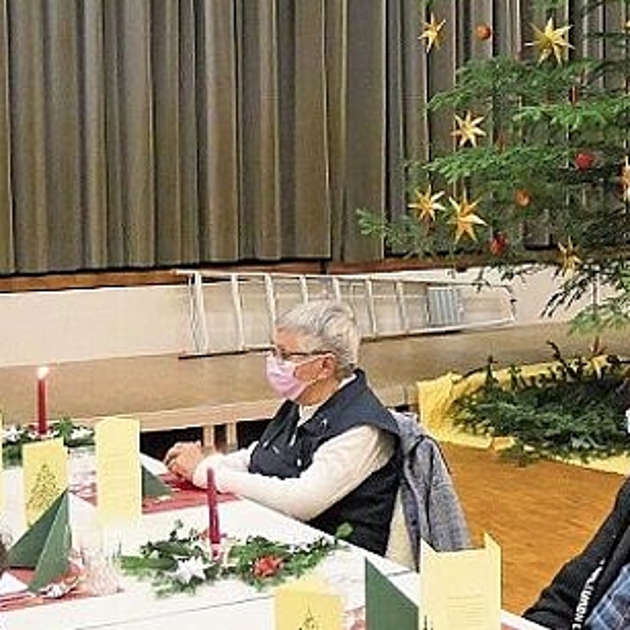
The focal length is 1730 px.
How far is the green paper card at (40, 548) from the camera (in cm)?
310.4
